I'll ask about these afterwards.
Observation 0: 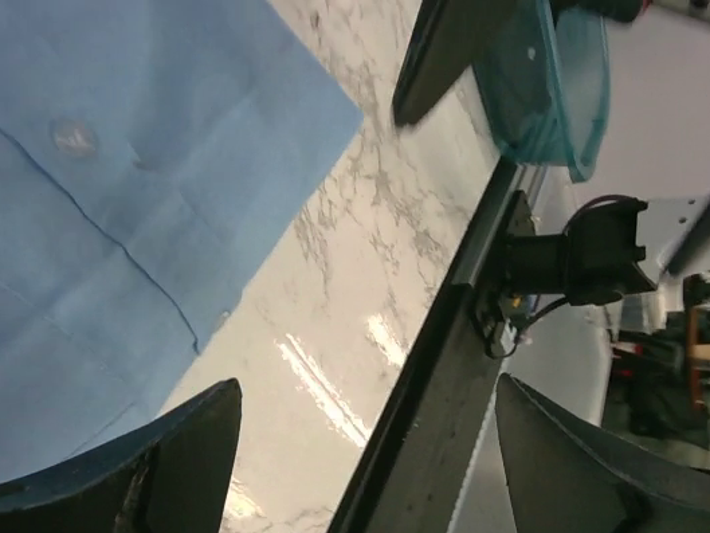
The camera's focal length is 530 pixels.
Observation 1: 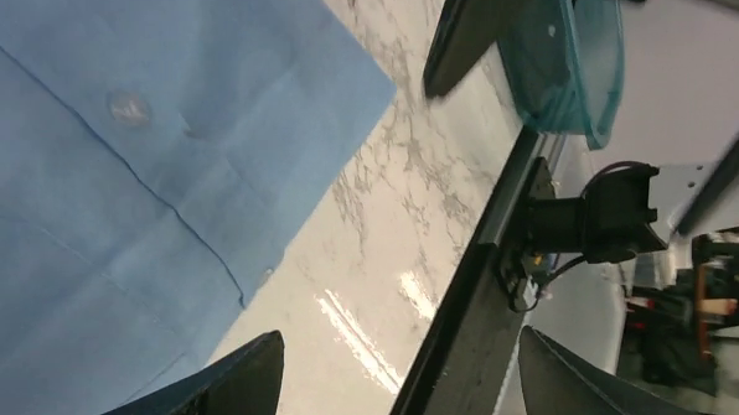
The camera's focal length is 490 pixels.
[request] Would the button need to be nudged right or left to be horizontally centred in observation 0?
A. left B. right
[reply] B. right
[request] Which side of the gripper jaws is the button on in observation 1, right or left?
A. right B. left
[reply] B. left
